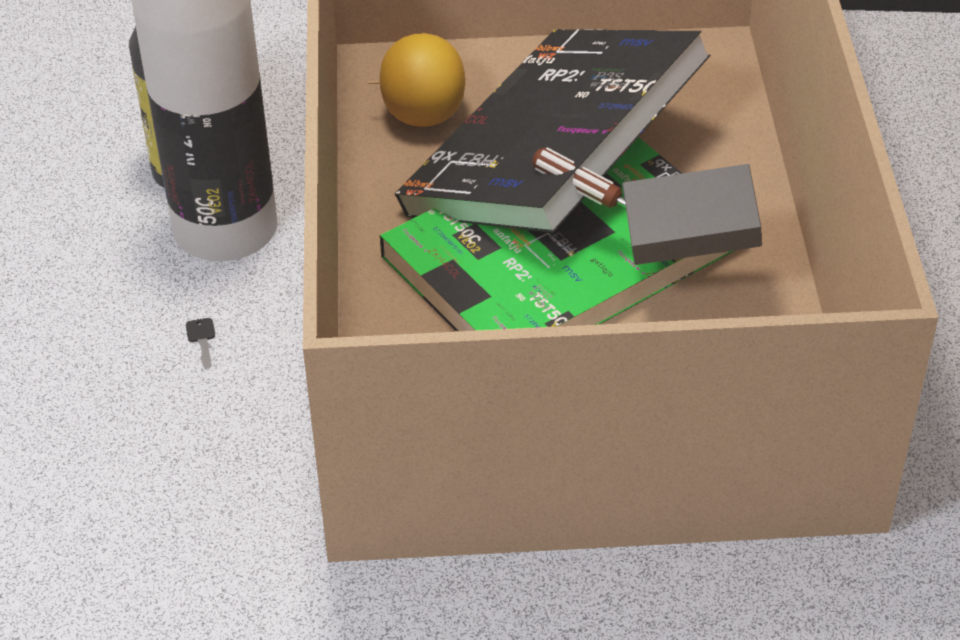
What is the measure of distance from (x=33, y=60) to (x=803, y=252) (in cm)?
72.7

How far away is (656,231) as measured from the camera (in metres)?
1.437

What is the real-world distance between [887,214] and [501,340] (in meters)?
0.289

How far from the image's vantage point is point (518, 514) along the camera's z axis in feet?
4.296

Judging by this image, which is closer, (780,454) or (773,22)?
(780,454)

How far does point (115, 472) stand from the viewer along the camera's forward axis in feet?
4.581

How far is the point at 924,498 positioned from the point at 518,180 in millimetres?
401

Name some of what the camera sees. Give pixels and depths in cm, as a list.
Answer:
- key [201, 337]: 148.7 cm
- screwdriver [581, 179]: 148.1 cm

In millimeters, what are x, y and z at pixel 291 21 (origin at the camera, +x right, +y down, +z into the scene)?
(-177, -281, 1777)

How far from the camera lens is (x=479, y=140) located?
1.581m

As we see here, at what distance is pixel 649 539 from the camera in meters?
1.338

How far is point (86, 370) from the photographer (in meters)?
1.468

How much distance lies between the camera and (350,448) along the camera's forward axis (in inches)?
49.18

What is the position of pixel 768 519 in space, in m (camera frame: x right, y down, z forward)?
(0.203, 0.140, 1.329)

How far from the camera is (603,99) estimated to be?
5.093 feet

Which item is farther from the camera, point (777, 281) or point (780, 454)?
point (777, 281)

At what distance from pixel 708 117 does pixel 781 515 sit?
0.464 m

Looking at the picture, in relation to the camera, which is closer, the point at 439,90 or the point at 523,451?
the point at 523,451
